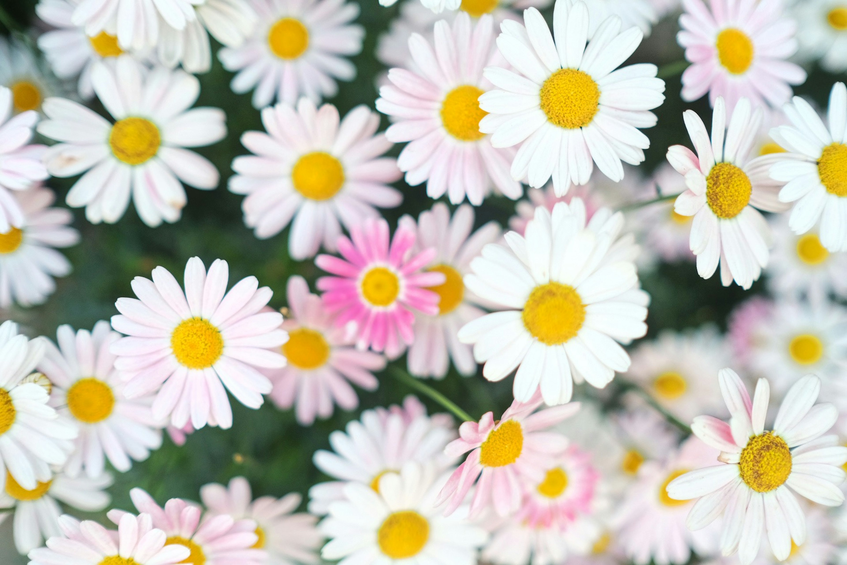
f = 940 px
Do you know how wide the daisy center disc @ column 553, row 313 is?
13 mm.
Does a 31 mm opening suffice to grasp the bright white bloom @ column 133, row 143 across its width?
No.
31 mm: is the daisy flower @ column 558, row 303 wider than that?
Yes.
